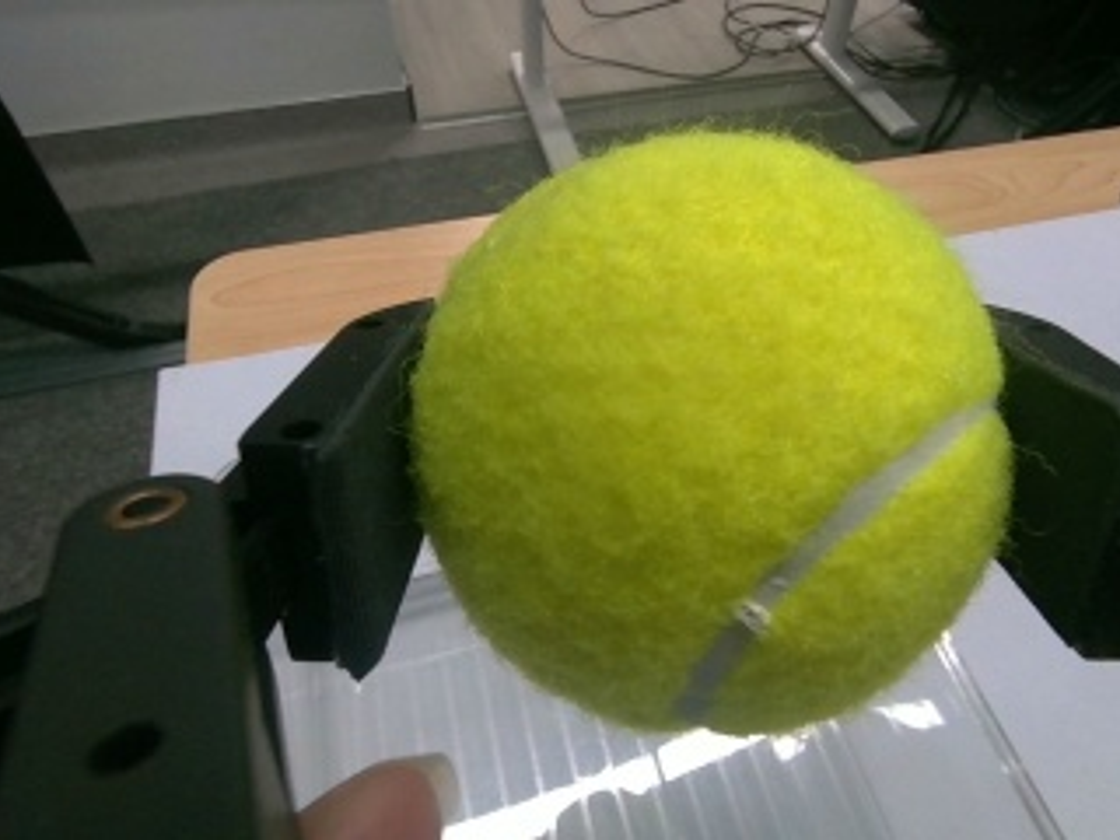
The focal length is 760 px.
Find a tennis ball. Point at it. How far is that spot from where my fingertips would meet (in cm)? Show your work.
Where the fingertips would meet: at (677, 387), depth ≈ 10.8 cm
Tennis ball: at (712, 446), depth ≈ 7.1 cm
Forward = object depth - fingertip depth = 7.1 - 10.8 = -3.7 cm
Right of the fingertips ≈ 0.2 cm
Down from the fingertips ≈ 0.7 cm
Distance = sqrt(forward^2 + right^2 + down^2) = sqrt((-3.7)^2 + 0.2^2 + 0.7^2) = 3.8 cm
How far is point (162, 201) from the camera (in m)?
1.434
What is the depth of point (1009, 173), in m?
0.479
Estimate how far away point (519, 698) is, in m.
0.227
